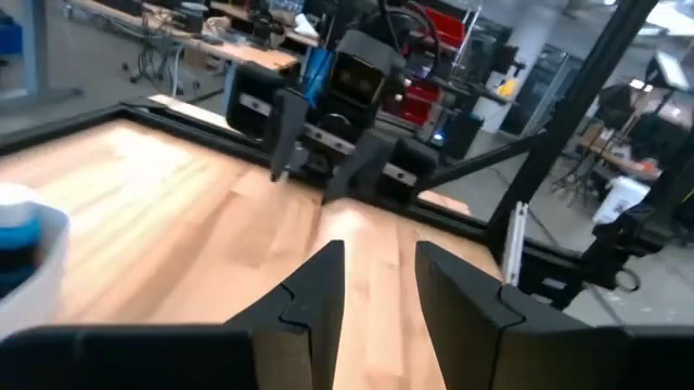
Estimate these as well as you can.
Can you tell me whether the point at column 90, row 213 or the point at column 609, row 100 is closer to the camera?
the point at column 90, row 213
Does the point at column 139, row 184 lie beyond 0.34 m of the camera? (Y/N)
Y
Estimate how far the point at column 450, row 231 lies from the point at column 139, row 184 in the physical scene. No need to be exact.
0.5 m
